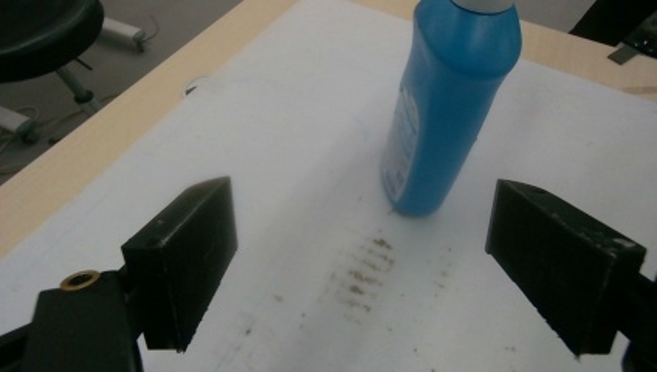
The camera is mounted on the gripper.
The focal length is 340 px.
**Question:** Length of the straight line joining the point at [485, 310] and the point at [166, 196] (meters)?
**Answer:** I'd say 0.286 meters.

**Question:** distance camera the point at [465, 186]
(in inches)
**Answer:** 12.4 inches from the camera.

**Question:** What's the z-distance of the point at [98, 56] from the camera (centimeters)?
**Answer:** Approximately 147.7 centimeters.

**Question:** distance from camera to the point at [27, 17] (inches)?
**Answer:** It's about 28.2 inches away.

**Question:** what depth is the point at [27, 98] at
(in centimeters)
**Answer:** Roughly 137.1 centimeters.

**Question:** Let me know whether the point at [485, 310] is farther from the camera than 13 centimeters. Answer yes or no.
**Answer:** Yes

